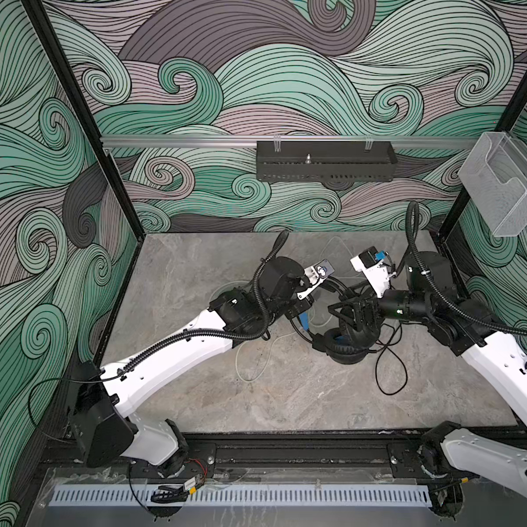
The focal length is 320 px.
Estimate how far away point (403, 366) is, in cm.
90.3
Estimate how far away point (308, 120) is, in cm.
95.3
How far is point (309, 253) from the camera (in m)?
1.20
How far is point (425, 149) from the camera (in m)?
1.03
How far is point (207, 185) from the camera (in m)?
1.12
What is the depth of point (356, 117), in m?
0.95
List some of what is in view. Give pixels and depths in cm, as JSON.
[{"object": "aluminium horizontal rail", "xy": [415, 140], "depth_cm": 98.1}]
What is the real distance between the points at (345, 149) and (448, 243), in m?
0.63
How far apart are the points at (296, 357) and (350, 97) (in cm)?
75.5
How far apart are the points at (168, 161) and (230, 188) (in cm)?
22.3
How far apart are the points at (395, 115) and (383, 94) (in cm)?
8.0
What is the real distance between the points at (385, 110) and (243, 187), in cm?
51.5
